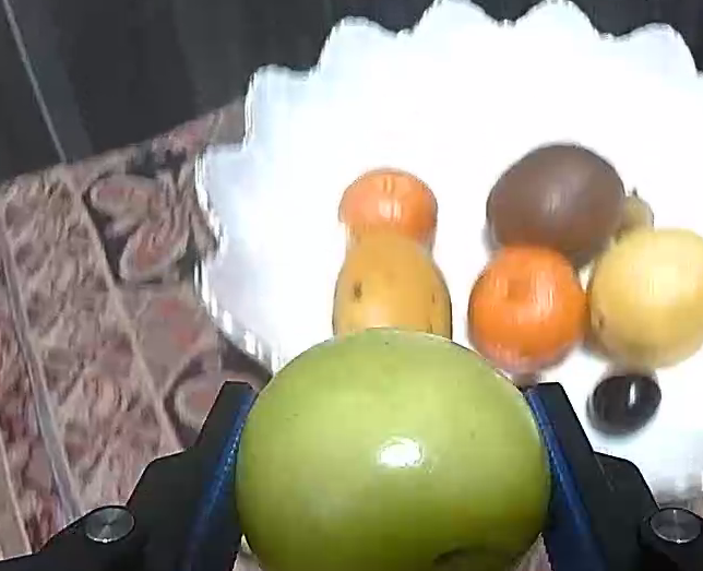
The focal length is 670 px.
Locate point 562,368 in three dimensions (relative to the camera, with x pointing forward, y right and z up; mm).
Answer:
(268, 87, -35)

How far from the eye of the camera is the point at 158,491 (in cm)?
8.7

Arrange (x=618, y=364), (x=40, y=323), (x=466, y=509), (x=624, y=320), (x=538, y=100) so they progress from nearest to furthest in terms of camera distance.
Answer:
(x=466, y=509) < (x=624, y=320) < (x=618, y=364) < (x=40, y=323) < (x=538, y=100)

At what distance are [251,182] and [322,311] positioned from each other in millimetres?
63

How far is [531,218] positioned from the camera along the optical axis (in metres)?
0.272

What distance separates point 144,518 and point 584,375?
0.723 ft

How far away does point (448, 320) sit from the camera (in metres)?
0.262

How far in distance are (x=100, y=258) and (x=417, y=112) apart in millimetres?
182

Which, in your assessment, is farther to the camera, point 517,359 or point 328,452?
point 517,359

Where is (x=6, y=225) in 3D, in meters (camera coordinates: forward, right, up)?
(0.350, -0.199, 0.031)

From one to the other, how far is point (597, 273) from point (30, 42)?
1.230 feet

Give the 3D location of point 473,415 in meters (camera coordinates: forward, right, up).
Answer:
(0.091, 0.017, -0.018)

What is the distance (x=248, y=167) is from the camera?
28.6 centimetres

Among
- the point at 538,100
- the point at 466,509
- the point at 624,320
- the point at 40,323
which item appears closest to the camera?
the point at 466,509

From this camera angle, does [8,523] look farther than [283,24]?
No

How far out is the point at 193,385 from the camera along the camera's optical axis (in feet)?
0.921

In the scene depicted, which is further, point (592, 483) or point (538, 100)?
point (538, 100)

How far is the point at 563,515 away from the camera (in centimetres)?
8.7

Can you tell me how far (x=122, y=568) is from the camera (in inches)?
2.85

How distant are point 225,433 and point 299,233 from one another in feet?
0.662

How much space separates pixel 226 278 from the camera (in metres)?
0.240

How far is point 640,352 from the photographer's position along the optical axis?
9.55 inches
